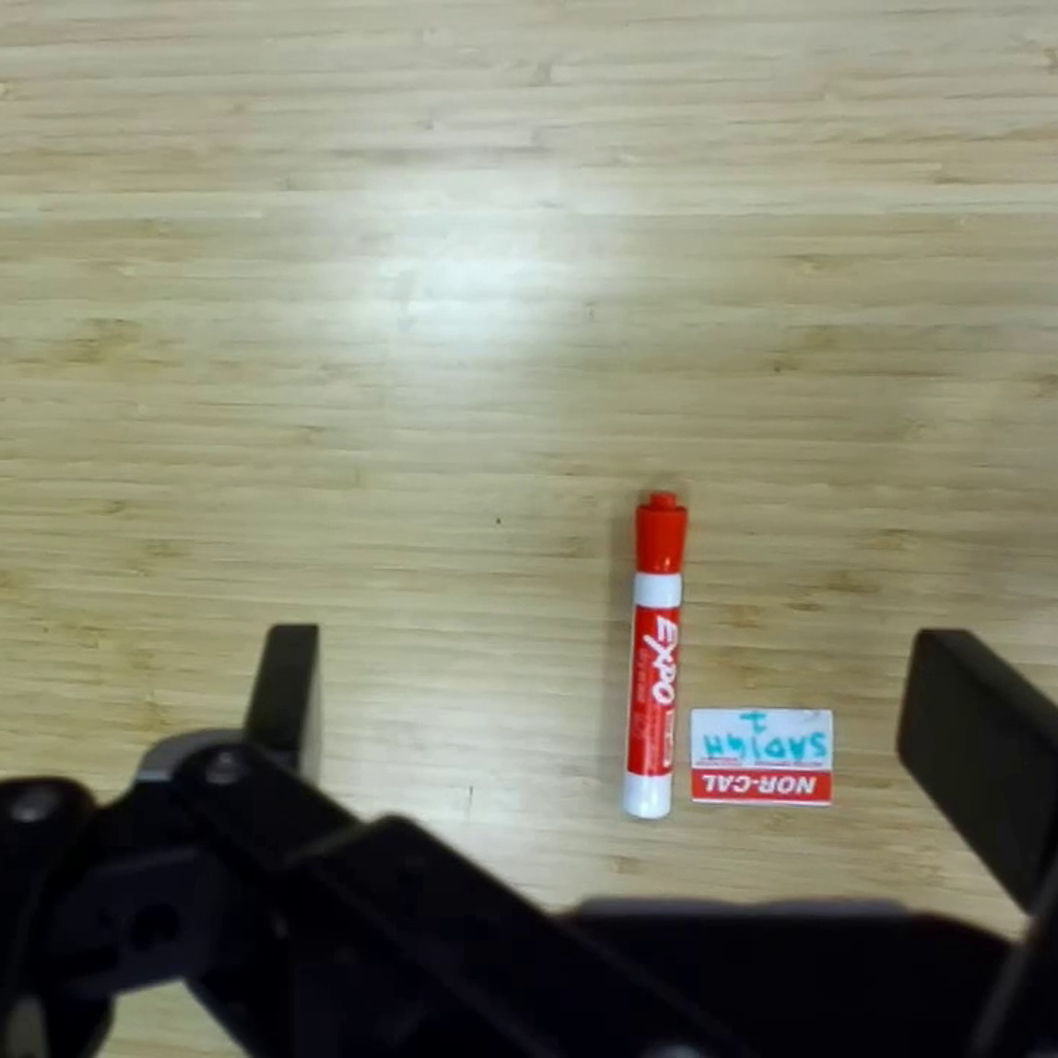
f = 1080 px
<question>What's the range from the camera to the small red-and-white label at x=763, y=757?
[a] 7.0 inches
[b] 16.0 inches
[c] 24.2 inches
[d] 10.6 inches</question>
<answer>b</answer>
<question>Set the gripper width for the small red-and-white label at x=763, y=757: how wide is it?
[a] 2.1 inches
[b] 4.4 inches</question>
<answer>a</answer>
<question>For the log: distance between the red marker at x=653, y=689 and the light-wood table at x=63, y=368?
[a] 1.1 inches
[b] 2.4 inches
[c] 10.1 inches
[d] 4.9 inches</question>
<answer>c</answer>
